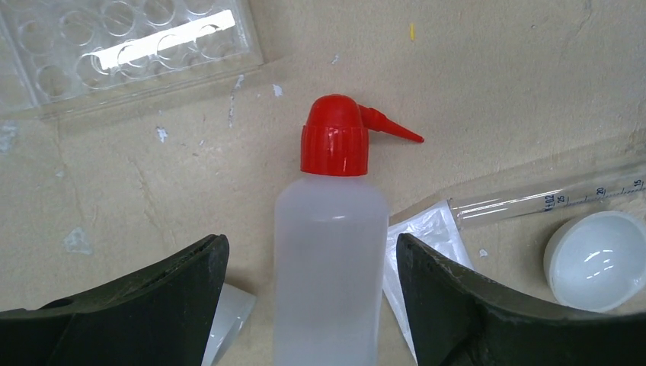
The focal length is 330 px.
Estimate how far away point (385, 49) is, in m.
0.186
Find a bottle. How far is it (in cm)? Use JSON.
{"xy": [331, 290], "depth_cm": 16.1}
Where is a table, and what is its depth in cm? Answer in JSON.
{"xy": [495, 76], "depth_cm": 19.2}
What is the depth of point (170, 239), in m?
0.199
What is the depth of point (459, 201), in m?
0.205
